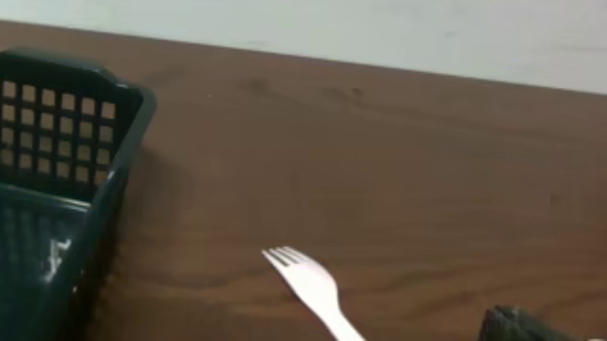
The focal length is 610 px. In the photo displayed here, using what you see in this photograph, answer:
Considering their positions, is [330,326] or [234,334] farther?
[330,326]

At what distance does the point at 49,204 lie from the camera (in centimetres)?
35.9

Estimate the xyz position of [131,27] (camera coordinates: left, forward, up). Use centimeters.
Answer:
(16.9, 57.7, 14.1)

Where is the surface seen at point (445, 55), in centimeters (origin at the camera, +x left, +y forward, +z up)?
(-14.2, 65.7, 11.9)

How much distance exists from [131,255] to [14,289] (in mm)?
68

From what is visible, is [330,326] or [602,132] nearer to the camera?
[330,326]

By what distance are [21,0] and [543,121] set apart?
0.510 m

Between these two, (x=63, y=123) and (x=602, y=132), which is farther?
(x=602, y=132)

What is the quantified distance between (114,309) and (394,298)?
16.0 centimetres

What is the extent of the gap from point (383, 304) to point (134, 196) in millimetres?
164

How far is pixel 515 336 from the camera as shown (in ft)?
0.307

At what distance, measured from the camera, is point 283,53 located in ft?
2.055

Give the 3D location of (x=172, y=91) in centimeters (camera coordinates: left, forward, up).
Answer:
(11.2, 51.4, 6.8)

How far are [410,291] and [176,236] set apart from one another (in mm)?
140

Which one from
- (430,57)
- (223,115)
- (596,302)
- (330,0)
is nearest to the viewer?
(596,302)

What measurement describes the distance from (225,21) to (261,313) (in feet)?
1.126

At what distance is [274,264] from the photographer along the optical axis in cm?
36.8

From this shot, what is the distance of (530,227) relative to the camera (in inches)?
18.47

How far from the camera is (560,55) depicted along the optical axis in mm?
680

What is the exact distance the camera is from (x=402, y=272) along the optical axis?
392 mm

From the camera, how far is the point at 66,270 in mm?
225

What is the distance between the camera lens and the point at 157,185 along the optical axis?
402 mm

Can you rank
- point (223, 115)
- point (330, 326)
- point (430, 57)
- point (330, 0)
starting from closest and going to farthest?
point (330, 326), point (223, 115), point (330, 0), point (430, 57)
